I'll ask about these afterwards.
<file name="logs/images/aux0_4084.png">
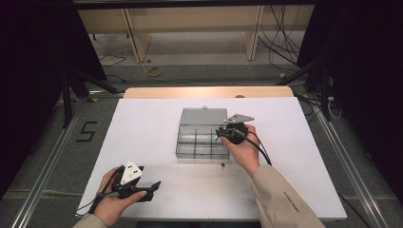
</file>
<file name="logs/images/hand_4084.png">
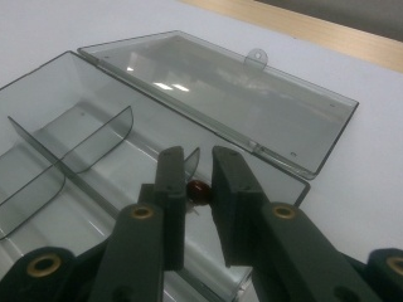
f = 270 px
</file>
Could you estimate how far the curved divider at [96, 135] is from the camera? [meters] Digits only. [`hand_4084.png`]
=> 0.177
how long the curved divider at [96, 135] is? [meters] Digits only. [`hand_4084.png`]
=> 0.055
